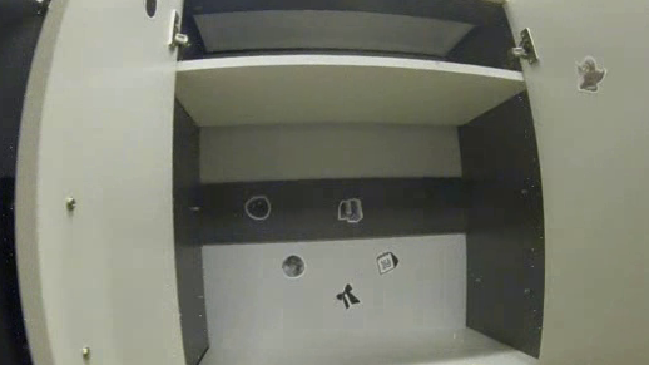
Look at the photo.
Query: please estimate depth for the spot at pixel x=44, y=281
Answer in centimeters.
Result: ~16.3 centimeters
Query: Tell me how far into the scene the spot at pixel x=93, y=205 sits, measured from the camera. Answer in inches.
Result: ~9.2 inches
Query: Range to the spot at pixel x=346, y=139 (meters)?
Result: ~0.683 meters
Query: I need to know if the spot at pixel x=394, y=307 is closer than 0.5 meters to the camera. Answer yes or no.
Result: No
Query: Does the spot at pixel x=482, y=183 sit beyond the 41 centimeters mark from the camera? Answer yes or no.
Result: Yes
